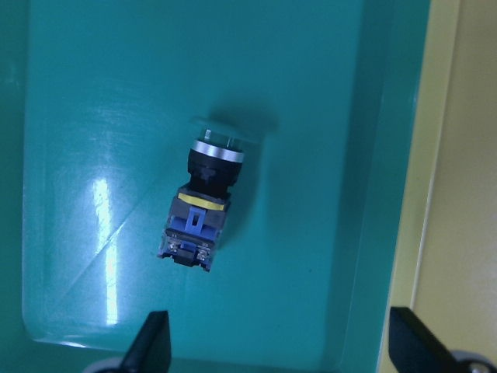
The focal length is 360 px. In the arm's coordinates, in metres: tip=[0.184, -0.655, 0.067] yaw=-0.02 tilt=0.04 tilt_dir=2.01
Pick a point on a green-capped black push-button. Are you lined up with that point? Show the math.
Green-capped black push-button: pixel (199, 207)
Where the gripper would land: (271, 270)
Error right in the picture ≈ -0.038 m
Error up in the picture ≈ 0.045 m
Picture right, in the arm's axes = (cos(yaw), sin(yaw)) = (cos(-0.02), sin(-0.02)) = (1.000, -0.020)
Picture up, in the arm's axes = (-sin(yaw), cos(yaw)) = (0.020, 1.000)
Move = error right × picture right + error up × picture up = -0.038 × (1.000, -0.020) + 0.045 × (0.020, 1.000) = (-0.037, 0.046) m
Goal = tip + move = (0.184, -0.655) + (-0.037, 0.046) = (0.147, -0.609) m
Length of the move = √((-0.037)² + 0.046²) = 0.059 m
Lined up (within 0.02 m)? 0.059 ≥ 0.02, so no
